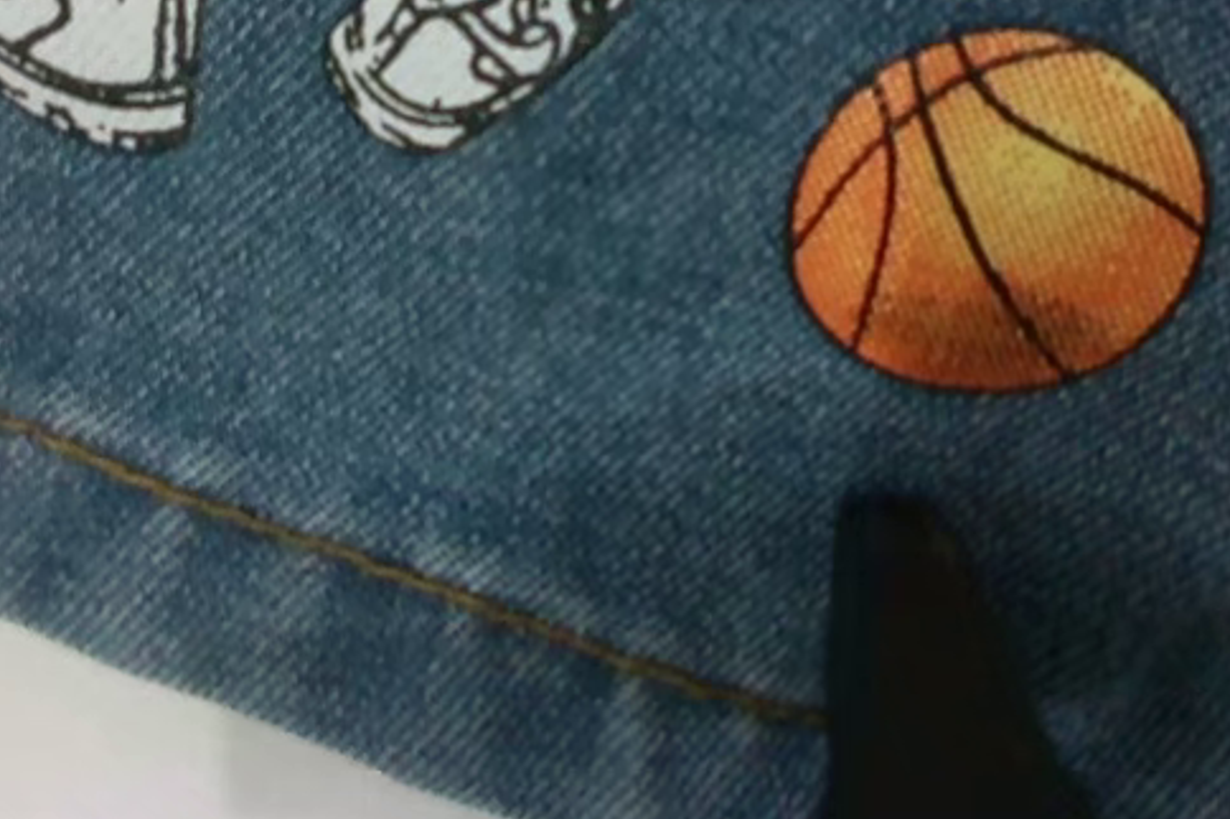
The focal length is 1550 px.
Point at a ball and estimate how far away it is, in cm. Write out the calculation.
Location: (1005, 202)
Edge pixels: (791, 211), (1205, 211)
Size in pixels = 1205 - 791 = 414 px
Real size ≈ 2.9 cm
Distance from the camera = focal length · real size / size in pixels = 1550 · 2.9 / 414 = 10.9 cm
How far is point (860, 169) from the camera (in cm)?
11.1
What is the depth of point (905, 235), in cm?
11.2
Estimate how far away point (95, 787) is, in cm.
13.5
